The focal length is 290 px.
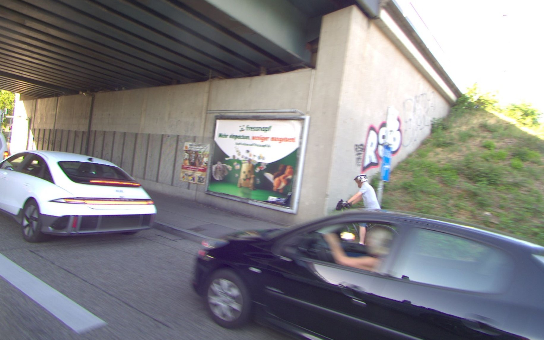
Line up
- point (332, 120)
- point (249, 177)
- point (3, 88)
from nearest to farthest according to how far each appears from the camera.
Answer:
point (332, 120)
point (249, 177)
point (3, 88)

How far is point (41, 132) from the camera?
69.7 ft

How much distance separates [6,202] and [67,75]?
1252cm

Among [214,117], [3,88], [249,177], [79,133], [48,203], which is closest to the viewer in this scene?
[48,203]

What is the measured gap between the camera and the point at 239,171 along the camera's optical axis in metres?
9.73

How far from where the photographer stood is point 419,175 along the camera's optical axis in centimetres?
1002

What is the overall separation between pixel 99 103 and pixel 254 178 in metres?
12.0

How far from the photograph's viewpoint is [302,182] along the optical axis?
840cm

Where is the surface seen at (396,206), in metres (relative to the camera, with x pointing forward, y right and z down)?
(8.67, 3.71, 1.03)

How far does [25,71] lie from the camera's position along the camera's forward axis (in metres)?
15.4

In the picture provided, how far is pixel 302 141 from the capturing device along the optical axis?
834 cm

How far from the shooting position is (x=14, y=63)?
47.5 feet

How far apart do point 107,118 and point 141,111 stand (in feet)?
10.8

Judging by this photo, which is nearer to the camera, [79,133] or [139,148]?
[139,148]

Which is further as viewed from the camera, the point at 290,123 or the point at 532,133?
the point at 532,133

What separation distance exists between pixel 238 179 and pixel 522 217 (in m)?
7.80

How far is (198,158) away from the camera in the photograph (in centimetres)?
1109

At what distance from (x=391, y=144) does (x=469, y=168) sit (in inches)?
159

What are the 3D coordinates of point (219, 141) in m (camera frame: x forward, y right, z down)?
(10.41, -1.86, -0.96)

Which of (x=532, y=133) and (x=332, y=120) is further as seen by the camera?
(x=532, y=133)

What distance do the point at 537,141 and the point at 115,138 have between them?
60.5ft

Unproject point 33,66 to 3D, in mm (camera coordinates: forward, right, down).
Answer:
(14342, -11549, -4829)

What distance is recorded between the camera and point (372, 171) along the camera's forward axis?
972 cm
